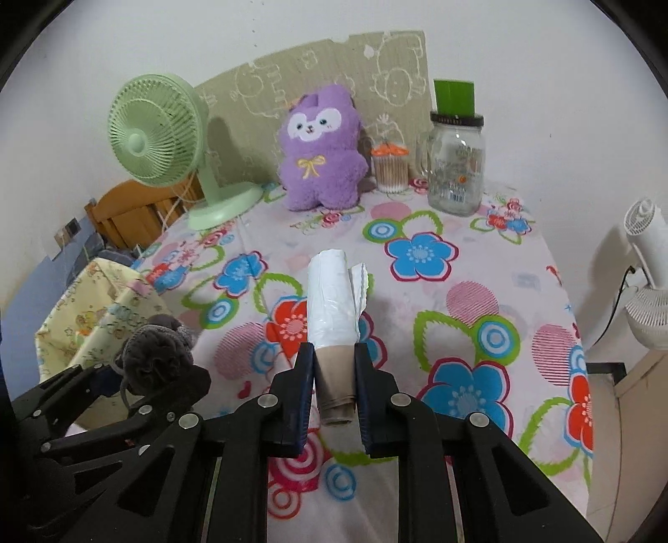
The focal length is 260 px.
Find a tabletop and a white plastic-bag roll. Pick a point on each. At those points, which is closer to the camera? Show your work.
Tabletop: at (459, 272), depth: about 24.6 cm
White plastic-bag roll: at (332, 301), depth: about 13.4 cm
Compare the depths: 13.4 < 24.6
Closer: white plastic-bag roll
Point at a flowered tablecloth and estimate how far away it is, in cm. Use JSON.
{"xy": [480, 267], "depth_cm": 24.4}
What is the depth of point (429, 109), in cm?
33.5
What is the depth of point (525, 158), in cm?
32.2
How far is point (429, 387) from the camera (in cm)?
17.0
